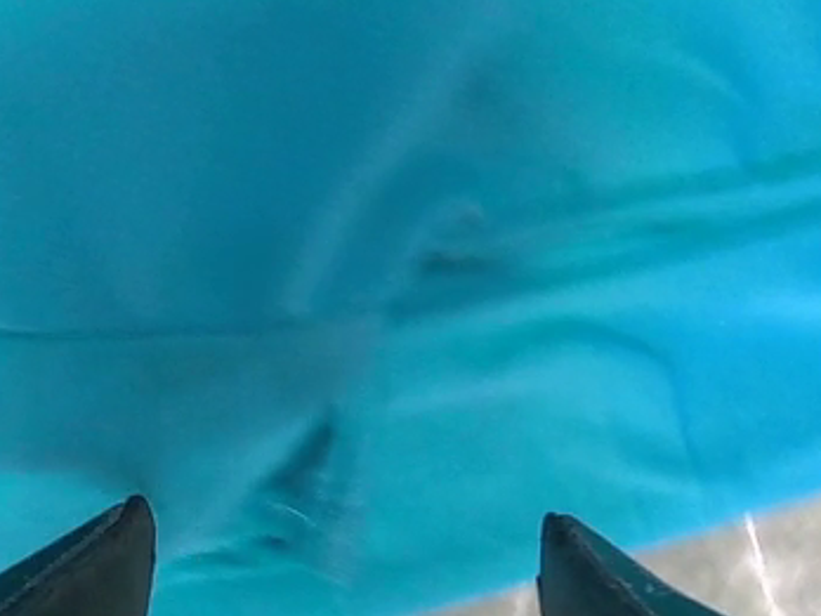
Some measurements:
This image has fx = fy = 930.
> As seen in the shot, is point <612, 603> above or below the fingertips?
Below
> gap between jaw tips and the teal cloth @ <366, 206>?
About 6.2 cm
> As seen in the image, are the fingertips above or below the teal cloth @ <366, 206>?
Below
